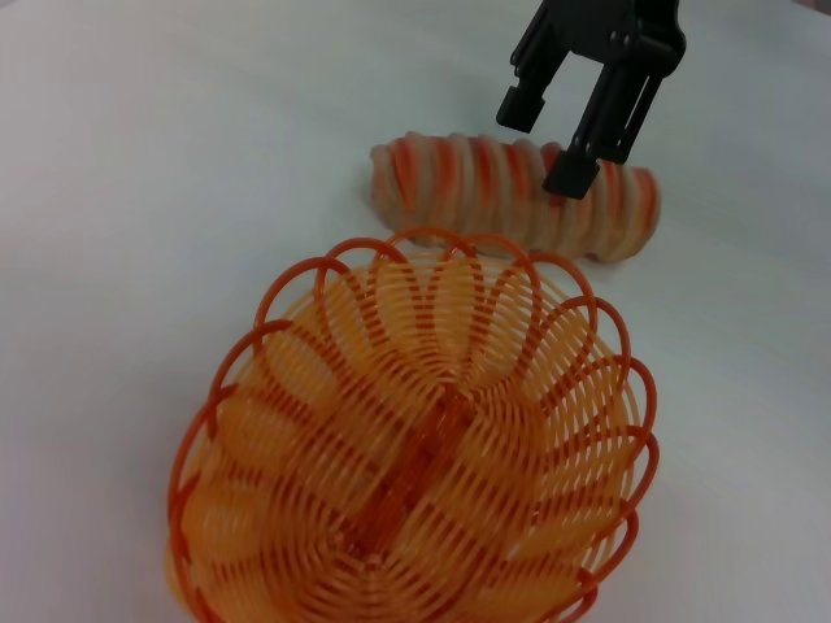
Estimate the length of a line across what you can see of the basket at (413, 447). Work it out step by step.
Actual size: about 14.2 cm
Opposite edges: (190, 425), (651, 425)
Apparent size = 651 - 190 = 461 px
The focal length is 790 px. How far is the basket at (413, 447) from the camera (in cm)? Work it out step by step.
Distance from the camera = focal length * actual size / apparent size = 790 * 14.2 / 461 = 24.3 cm
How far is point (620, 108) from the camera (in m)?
0.306
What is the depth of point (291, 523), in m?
0.242
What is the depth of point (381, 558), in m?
0.241
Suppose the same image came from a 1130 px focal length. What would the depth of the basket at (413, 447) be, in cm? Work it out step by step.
Distance from the camera = focal length * actual size / apparent size = 1130 * 14.2 / 461 = 34.8 cm
